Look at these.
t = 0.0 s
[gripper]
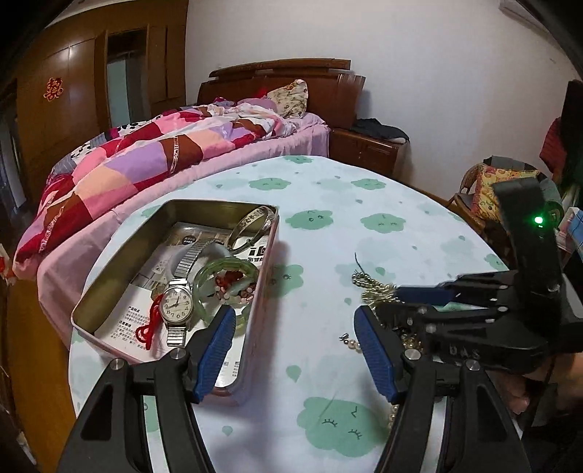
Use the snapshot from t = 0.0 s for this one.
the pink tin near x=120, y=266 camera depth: 17.6cm
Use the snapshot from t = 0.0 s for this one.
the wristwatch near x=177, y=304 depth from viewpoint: 17.3cm
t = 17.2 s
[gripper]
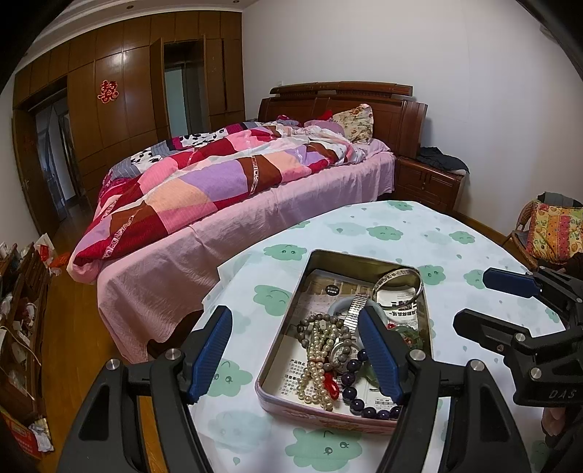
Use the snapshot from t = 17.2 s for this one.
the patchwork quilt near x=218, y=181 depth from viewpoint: 80.7cm
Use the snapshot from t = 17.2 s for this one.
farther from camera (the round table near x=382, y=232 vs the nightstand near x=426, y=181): the nightstand
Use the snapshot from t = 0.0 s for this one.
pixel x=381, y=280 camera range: 23.0cm
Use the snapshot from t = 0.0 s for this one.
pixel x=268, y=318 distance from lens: 19.1cm
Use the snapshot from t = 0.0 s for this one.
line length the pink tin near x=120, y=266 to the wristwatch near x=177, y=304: 7.9cm
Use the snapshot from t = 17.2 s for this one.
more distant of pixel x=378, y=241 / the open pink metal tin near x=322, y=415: pixel x=378, y=241
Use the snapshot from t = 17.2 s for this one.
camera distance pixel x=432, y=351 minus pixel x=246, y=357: -4.7cm
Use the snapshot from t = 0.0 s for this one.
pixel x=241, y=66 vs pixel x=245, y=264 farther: pixel x=241, y=66
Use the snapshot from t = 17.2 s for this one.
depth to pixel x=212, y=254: 77.2cm
